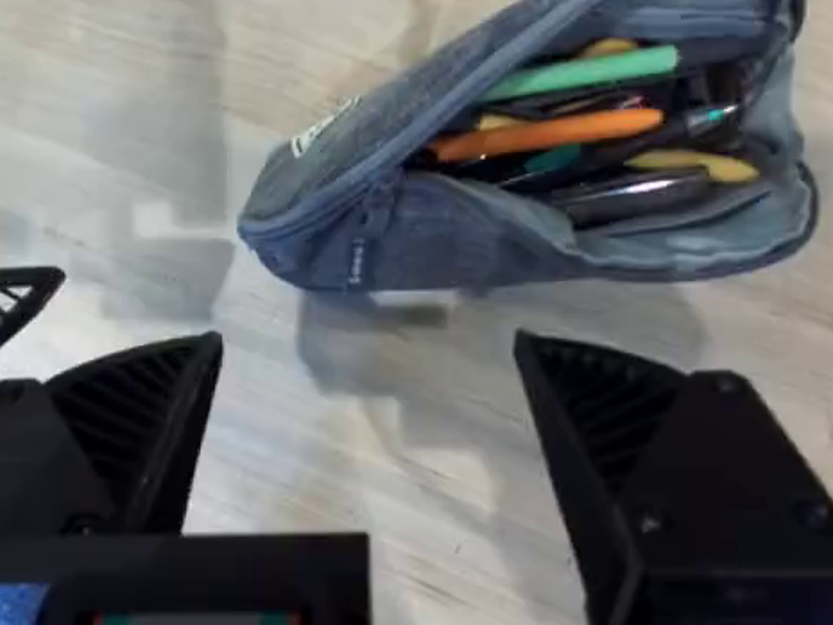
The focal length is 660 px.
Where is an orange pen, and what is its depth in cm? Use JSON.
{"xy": [595, 126], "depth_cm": 24.7}
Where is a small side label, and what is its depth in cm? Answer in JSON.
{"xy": [301, 142], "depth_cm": 28.6}
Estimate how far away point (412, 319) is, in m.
0.330
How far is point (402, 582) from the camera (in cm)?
35.4
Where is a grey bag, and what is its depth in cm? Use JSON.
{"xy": [357, 222], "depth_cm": 25.5}
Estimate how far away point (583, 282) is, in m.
0.311
